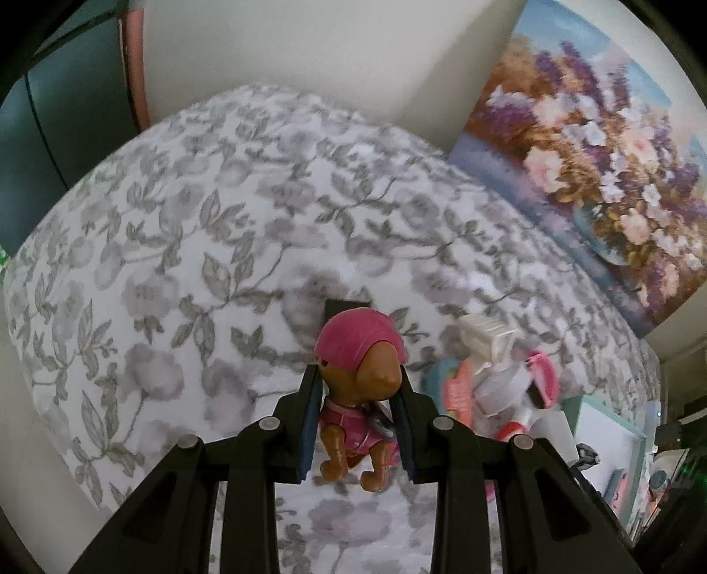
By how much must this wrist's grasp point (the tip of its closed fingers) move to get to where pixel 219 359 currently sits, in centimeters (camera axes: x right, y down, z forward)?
(-11.0, 1.2, 7.2)

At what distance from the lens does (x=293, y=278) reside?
0.25m

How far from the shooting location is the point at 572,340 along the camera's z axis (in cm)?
28.8

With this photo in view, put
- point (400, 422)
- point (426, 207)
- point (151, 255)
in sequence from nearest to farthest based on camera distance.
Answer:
1. point (400, 422)
2. point (151, 255)
3. point (426, 207)

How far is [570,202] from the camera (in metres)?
0.32

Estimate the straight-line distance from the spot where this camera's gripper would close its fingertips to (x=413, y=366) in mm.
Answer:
119

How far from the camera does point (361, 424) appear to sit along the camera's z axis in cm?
10.4

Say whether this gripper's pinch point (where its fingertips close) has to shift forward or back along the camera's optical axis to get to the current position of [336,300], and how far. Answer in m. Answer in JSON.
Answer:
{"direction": "forward", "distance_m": 0.089}

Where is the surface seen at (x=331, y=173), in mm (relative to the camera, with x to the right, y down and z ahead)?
(-27, -171, 329)

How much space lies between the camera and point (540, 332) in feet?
0.92

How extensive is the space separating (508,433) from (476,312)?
5.25 inches

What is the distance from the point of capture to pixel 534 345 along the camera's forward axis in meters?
0.27

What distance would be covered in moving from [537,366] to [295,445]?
30.2 cm

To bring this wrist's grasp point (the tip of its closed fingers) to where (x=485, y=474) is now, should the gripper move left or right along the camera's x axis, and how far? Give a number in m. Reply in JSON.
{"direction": "right", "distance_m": 0.042}

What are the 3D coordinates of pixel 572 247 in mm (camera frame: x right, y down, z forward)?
(396, -102, 363)

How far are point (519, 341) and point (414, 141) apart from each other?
37.5 cm

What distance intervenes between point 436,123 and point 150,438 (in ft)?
2.04

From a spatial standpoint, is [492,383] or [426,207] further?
[426,207]

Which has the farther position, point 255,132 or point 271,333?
point 255,132

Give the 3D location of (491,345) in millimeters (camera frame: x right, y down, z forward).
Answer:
(117, 35, 205)

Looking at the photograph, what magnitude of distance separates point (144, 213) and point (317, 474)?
13.48 inches

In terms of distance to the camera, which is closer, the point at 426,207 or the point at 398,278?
the point at 398,278

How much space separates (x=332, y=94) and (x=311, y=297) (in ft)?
1.63

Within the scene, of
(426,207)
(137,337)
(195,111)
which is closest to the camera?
(137,337)

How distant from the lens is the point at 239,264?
24.4cm

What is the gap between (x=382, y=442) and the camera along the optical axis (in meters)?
0.10

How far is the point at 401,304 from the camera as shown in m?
0.26
